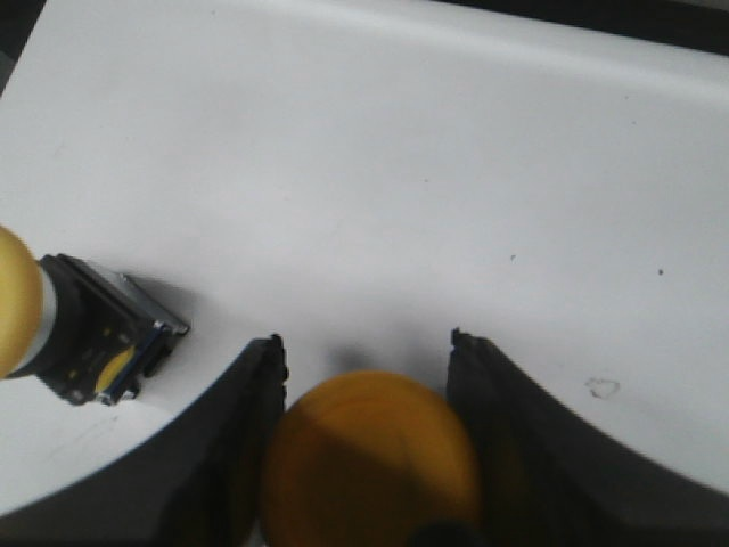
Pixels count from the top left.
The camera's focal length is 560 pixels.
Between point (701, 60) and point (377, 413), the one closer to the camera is point (377, 413).
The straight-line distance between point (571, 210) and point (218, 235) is 118 millimetres.
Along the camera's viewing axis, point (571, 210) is 181 millimetres out.
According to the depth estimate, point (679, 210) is 178 millimetres from the camera.
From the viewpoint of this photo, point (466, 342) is 123 millimetres away.
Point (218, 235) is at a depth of 192 millimetres.
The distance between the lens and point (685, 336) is 169 millimetres.
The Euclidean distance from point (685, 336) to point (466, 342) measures 87 millimetres.
